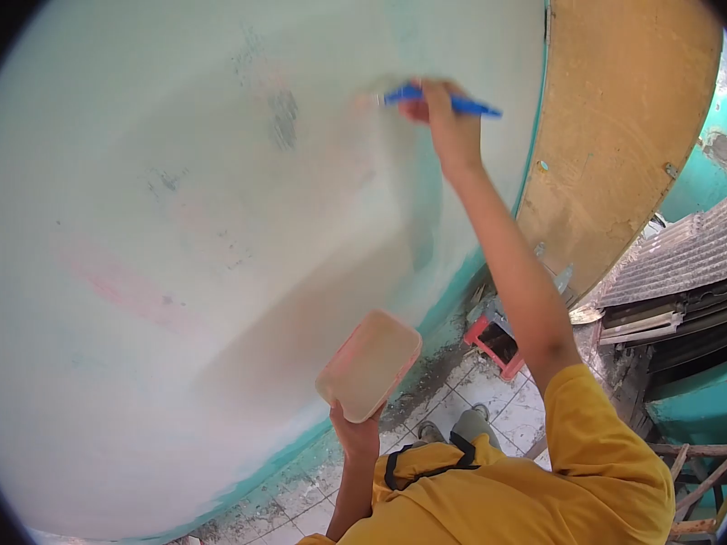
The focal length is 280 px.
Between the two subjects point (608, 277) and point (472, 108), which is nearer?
point (472, 108)

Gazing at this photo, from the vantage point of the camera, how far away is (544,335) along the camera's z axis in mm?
269

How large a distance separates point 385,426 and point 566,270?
108.8 cm

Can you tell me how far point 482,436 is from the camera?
0.49 meters

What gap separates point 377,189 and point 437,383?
3.756 ft

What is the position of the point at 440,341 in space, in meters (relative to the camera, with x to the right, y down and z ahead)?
(0.400, 0.360, 1.388)

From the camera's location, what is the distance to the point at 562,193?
2.738ft

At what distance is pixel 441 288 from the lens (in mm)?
1023

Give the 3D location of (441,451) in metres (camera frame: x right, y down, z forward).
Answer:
(0.154, 0.358, 0.460)

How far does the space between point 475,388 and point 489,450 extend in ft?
2.84

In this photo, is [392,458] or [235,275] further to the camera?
[392,458]

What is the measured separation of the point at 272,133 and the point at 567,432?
0.45 m

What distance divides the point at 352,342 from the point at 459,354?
106.4 centimetres

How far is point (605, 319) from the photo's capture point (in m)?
1.19

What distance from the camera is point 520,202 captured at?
1.10 metres

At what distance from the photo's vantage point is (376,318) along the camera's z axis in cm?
48.4

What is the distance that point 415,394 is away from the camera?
1.29 metres

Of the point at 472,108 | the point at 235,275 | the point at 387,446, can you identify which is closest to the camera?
the point at 472,108

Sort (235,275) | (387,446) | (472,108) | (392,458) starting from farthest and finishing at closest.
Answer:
(387,446) > (392,458) > (235,275) > (472,108)

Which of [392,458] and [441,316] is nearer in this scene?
[392,458]

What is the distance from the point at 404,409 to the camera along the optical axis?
127.4 centimetres

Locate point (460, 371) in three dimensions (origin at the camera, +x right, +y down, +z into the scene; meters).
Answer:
(0.487, 0.501, 1.291)

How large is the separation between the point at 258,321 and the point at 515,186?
1079 mm
